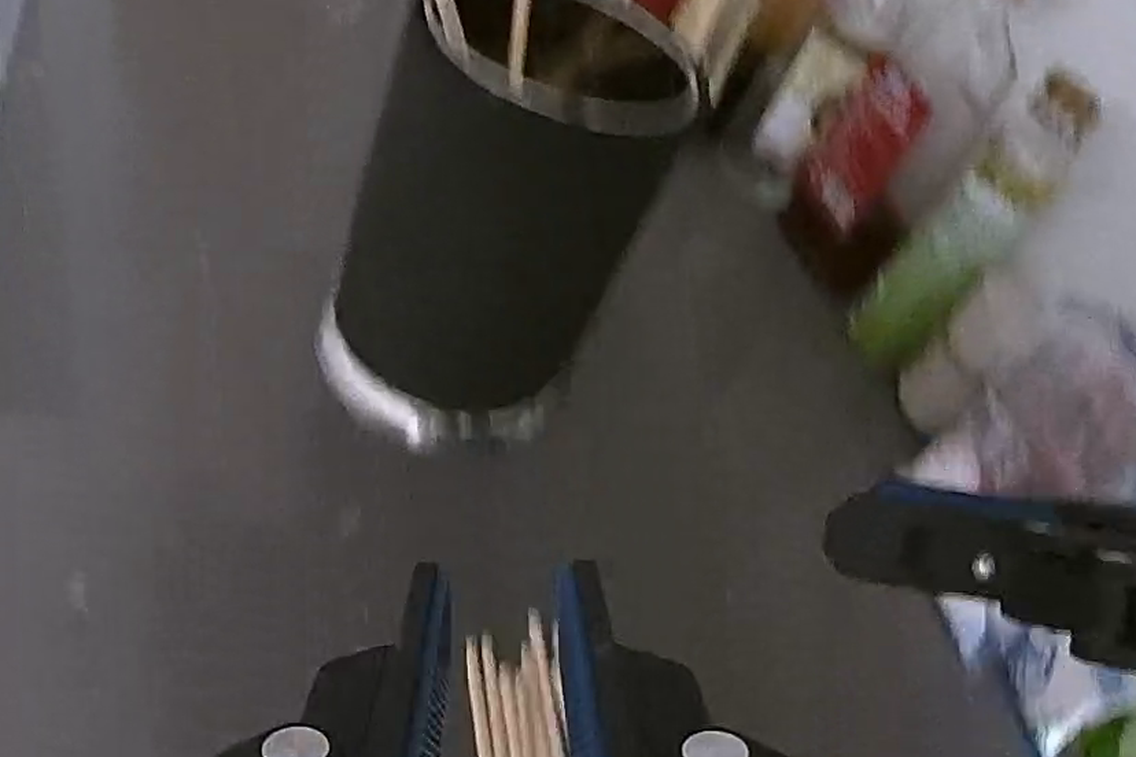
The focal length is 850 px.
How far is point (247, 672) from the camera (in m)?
0.27
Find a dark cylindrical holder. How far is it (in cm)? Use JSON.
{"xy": [501, 206], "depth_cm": 26.7}
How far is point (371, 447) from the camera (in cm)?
34.1
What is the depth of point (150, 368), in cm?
33.2
